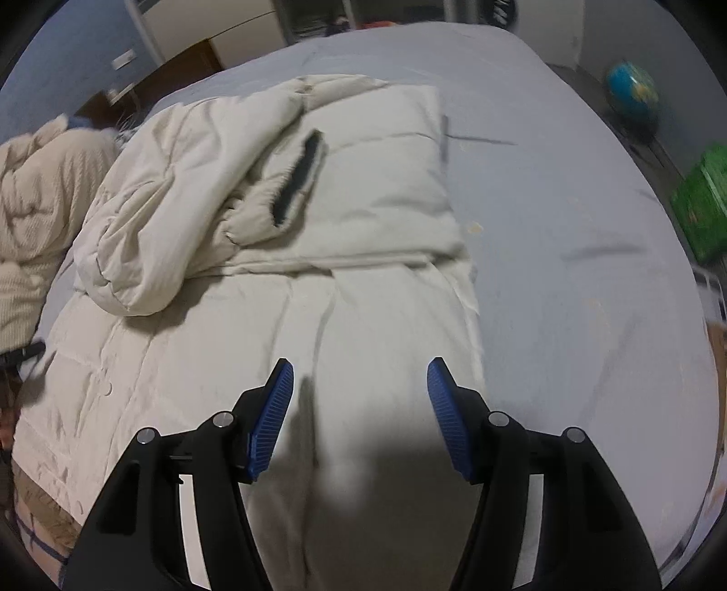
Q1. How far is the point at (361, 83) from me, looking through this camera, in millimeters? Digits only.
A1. 254

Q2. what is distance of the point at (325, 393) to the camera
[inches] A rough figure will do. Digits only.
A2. 6

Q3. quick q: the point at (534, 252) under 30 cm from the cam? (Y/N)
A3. Y.

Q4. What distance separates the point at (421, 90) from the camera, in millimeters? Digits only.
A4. 240

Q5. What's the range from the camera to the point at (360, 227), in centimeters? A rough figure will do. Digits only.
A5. 18

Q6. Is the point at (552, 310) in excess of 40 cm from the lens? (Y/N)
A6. N.

